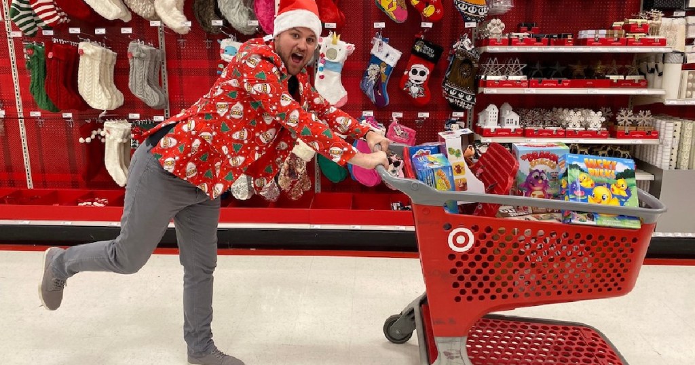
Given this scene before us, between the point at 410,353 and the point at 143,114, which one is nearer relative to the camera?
the point at 410,353

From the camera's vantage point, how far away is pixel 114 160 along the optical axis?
13.6ft

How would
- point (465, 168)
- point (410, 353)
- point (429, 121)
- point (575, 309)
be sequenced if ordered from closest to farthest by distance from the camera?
1. point (465, 168)
2. point (410, 353)
3. point (575, 309)
4. point (429, 121)

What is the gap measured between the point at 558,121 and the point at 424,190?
104 inches

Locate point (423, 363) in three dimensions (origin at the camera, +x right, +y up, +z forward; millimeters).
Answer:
(288, -688, 1953)

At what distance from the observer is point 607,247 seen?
1792 mm

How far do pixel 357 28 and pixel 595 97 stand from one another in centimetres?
203

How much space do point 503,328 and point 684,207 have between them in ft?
7.38

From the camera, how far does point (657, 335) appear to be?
2.66 meters

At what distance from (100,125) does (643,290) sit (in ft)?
13.9

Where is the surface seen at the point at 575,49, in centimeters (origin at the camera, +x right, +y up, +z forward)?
(161, 94, 364)

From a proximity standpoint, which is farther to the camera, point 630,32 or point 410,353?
point 630,32

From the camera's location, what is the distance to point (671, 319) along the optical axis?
283cm

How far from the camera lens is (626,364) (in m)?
2.08

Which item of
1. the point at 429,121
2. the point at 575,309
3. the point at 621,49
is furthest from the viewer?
the point at 429,121

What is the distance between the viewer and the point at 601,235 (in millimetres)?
1792

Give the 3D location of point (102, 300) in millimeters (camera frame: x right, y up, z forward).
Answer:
(-1429, -688, 3002)

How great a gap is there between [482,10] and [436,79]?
694mm

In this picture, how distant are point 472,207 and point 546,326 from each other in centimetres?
75

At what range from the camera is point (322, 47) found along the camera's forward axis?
393 cm

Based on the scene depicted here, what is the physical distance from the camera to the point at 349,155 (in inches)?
72.6

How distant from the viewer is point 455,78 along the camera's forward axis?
3.93m
